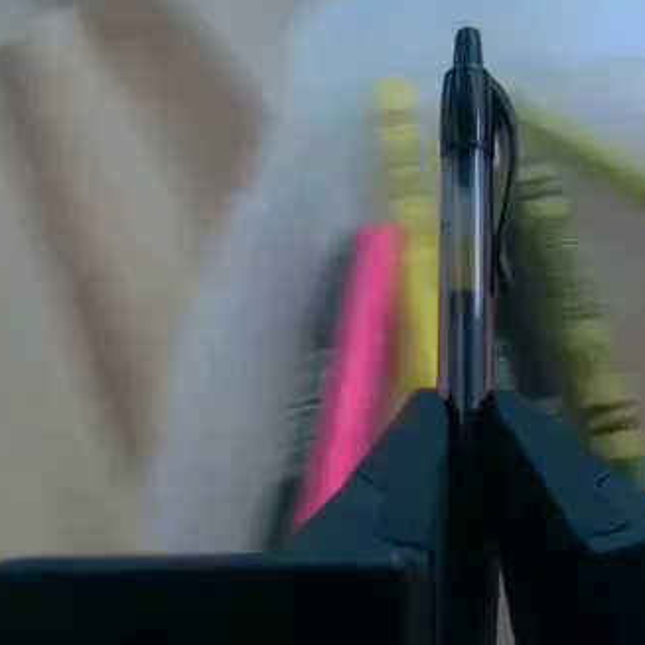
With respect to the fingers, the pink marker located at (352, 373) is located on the left.
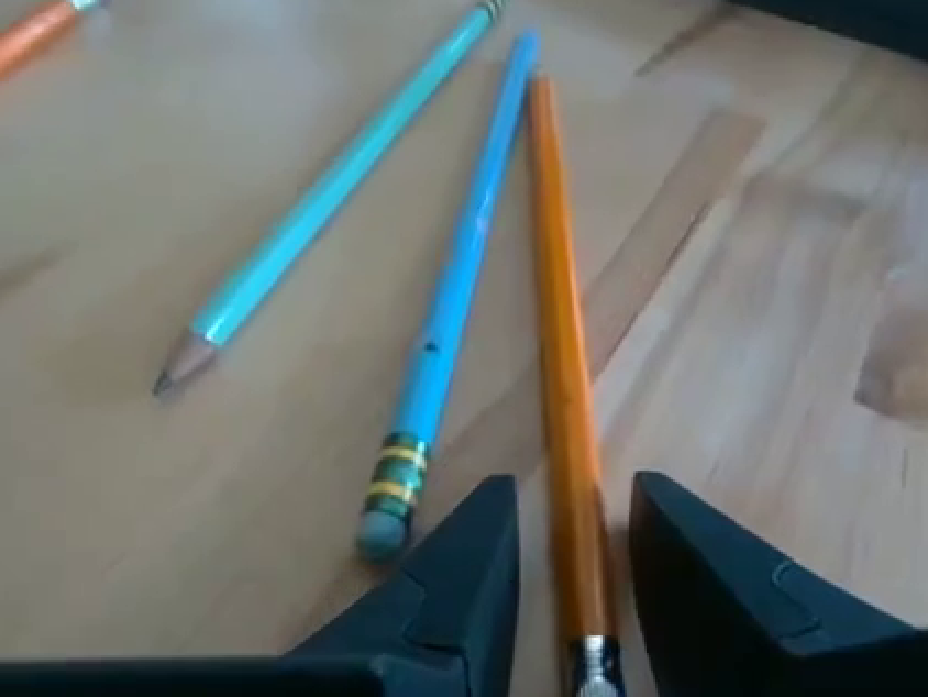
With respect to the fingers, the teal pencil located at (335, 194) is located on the left.
